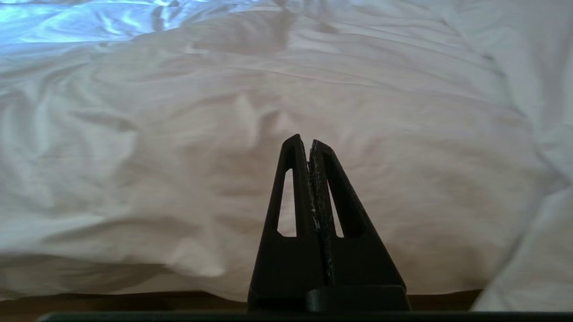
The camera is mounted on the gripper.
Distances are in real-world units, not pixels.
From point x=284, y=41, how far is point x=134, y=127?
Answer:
296 mm
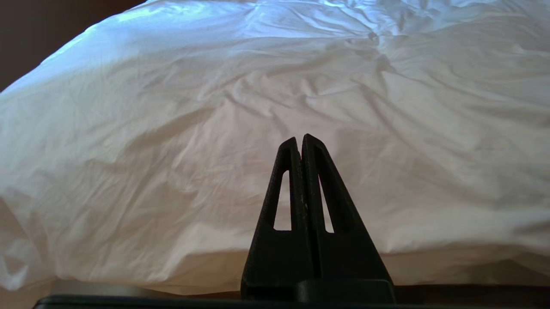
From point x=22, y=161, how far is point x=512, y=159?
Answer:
601 mm
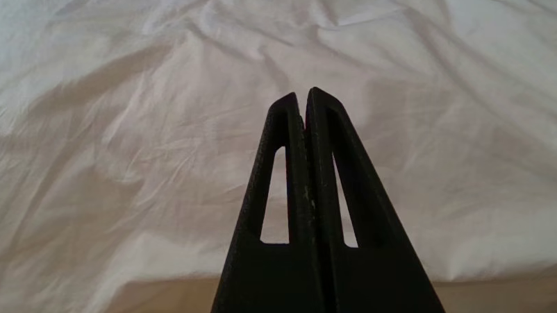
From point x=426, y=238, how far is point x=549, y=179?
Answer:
97 mm
